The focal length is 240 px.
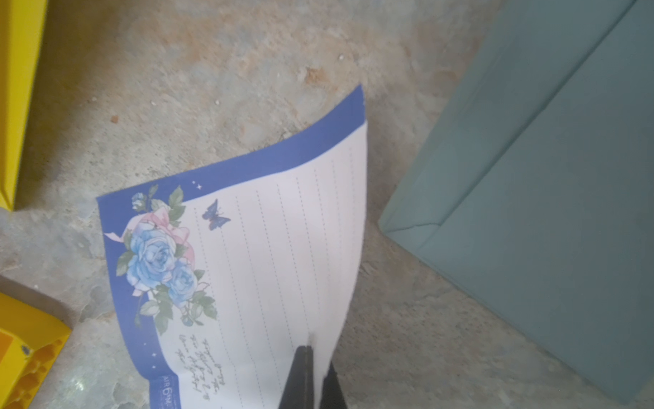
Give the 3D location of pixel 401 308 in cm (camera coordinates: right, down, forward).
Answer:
(3.0, 4.0, 10.0)

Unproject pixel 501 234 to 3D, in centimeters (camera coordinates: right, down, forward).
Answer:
(6.8, 1.1, 10.0)

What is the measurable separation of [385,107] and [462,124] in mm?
31

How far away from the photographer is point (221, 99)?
0.10 m

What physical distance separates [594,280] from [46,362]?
0.24m

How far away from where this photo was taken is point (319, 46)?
10.1cm

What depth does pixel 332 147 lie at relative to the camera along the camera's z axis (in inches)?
3.87

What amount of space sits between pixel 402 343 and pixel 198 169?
0.363 feet

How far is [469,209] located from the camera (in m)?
0.10

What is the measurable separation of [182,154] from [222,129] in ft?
0.07

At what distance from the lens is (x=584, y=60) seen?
0.327 feet

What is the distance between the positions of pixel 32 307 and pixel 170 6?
14.4 centimetres

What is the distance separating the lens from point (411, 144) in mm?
100

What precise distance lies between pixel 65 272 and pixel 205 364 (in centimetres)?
7.8

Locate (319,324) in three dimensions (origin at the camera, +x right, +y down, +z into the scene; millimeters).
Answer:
(-4, 46, 97)

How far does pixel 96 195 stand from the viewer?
0.10 meters

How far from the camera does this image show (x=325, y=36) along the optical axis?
10.1cm

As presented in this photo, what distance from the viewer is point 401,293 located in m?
0.10
